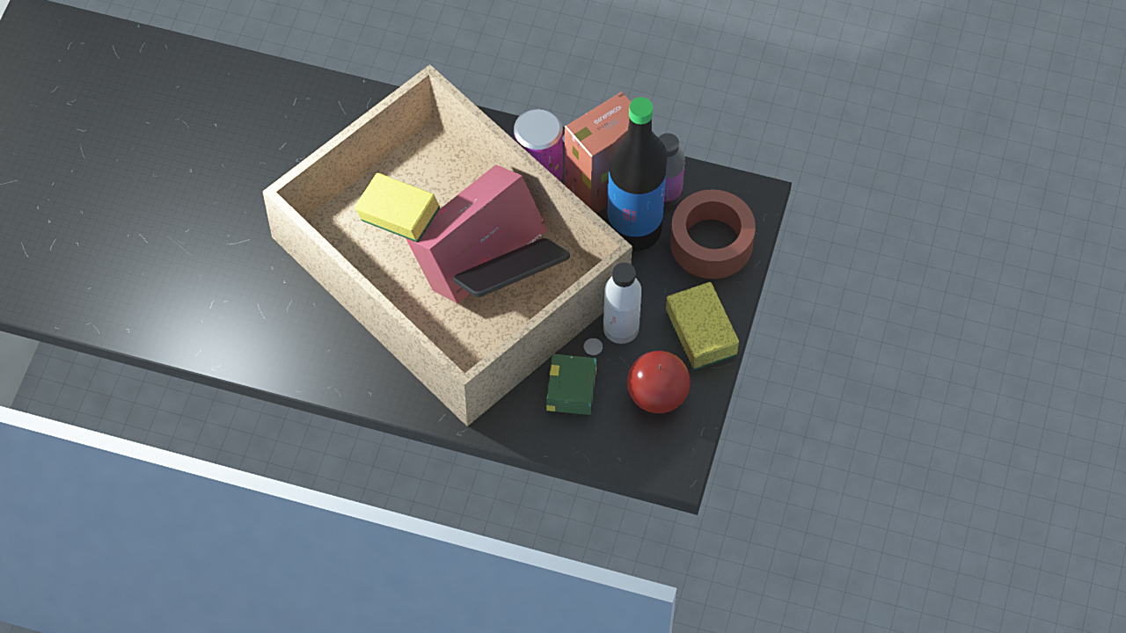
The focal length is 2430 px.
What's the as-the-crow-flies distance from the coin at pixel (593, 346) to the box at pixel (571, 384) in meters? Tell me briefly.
Roughly 0.1m in a straight line.
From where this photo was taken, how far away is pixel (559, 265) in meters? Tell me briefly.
About 3.3m.
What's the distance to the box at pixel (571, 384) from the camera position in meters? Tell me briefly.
Its depth is about 3.2m.
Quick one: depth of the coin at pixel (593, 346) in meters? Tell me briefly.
About 3.3m from the camera.
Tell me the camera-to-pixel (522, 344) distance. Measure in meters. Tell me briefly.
Around 3.2m.
